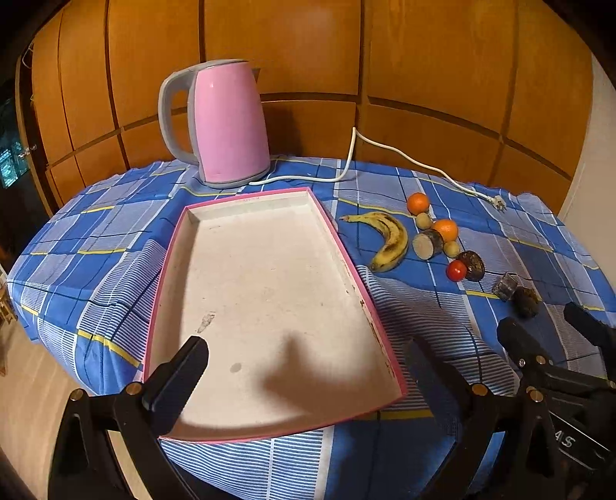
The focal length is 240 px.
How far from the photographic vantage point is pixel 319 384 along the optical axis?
0.550 ft

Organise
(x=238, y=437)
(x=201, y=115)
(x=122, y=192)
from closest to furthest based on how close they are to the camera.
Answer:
(x=238, y=437) < (x=201, y=115) < (x=122, y=192)

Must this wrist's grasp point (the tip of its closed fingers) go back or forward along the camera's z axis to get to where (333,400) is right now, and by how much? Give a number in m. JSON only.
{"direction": "forward", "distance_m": 0.027}

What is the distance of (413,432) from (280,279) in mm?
191

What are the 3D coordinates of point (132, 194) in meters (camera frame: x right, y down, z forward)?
(-0.420, -0.179, 0.440)

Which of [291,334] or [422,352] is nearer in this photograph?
[422,352]

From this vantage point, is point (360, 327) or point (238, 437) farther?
point (360, 327)

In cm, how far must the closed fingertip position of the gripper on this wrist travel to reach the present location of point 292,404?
7.2

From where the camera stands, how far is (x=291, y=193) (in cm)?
33.3

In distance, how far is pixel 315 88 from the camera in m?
0.42

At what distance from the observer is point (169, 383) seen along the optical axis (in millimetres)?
67

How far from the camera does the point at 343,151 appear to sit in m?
0.52

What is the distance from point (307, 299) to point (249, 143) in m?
0.30

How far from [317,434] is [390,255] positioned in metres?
0.19

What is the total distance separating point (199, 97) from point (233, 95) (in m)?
0.06

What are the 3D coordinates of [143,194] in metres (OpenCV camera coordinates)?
(-0.368, -0.168, 0.426)

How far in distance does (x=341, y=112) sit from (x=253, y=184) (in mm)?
272

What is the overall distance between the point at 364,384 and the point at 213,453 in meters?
0.13

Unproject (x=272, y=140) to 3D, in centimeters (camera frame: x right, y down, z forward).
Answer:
(-8.4, -31.5, 52.1)

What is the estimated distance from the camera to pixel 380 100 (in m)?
0.42

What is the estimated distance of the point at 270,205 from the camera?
0.34 meters

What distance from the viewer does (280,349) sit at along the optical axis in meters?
0.19

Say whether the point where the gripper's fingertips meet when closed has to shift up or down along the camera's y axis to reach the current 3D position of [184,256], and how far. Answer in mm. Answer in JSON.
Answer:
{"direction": "up", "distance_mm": 49}

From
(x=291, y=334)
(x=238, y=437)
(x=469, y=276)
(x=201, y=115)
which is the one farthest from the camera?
(x=201, y=115)

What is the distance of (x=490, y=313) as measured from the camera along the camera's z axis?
0.21 meters

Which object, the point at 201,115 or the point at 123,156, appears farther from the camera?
the point at 123,156

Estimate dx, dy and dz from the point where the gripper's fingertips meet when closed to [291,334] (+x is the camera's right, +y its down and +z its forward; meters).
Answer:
(-0.012, 0.022, 0.069)
